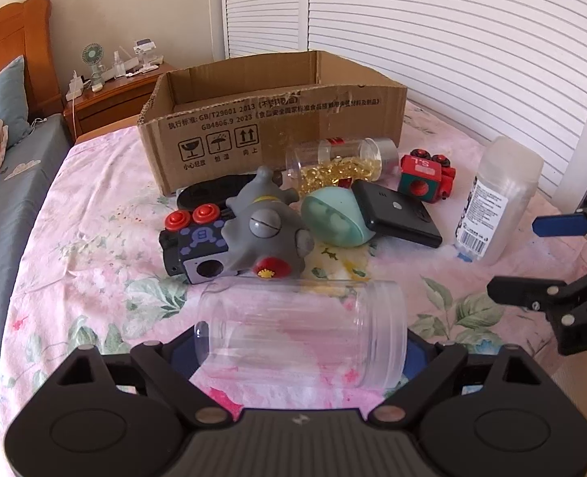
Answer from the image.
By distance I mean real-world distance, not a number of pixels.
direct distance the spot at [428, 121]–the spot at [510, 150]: 23 centimetres.
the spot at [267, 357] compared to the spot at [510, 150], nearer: The spot at [267, 357].
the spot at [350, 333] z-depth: 12 centimetres.
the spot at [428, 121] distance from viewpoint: 38 centimetres.
